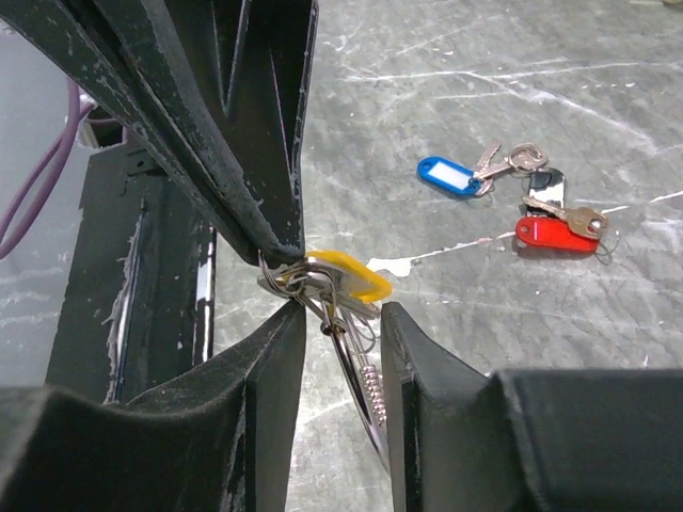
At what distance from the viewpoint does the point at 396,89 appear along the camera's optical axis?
38.6 cm

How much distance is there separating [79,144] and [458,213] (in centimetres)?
36.8

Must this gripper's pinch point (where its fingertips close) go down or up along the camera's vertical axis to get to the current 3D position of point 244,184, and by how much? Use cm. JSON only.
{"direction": "up", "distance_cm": 3.4}

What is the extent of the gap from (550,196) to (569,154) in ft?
0.141

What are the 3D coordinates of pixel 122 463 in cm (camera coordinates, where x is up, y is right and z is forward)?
(-1.9, -2.0, 4.2)

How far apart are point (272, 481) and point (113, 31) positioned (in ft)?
0.311

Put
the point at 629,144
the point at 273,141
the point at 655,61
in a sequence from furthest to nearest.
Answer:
the point at 655,61 → the point at 629,144 → the point at 273,141

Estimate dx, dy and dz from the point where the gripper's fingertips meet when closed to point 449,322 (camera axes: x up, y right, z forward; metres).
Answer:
(-0.021, 0.063, 0.120)

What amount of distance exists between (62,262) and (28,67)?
33.8 cm

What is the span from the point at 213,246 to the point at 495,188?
20.6 centimetres

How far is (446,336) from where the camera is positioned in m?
0.266

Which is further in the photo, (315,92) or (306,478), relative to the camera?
(315,92)

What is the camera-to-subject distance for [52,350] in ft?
1.078

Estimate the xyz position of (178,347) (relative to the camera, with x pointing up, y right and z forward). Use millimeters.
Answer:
(-60, -106, 308)

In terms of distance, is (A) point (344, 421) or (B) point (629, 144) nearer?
(A) point (344, 421)

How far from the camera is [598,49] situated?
0.352m

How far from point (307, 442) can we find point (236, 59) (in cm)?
20.7

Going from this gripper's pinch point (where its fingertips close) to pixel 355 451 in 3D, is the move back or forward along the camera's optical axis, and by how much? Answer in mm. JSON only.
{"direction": "forward", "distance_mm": 97}

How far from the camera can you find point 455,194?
0.315 metres

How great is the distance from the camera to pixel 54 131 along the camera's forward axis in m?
0.477

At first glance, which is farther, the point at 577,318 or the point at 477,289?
the point at 477,289

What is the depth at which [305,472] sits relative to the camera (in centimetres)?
24.8

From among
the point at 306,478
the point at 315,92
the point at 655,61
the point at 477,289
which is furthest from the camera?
the point at 315,92

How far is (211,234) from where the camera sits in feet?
1.157

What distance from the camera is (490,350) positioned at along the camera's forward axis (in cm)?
25.5

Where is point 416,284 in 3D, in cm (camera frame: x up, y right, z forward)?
(-1.8, 4.7, 28.8)

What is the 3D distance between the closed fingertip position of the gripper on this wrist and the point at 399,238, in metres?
0.167
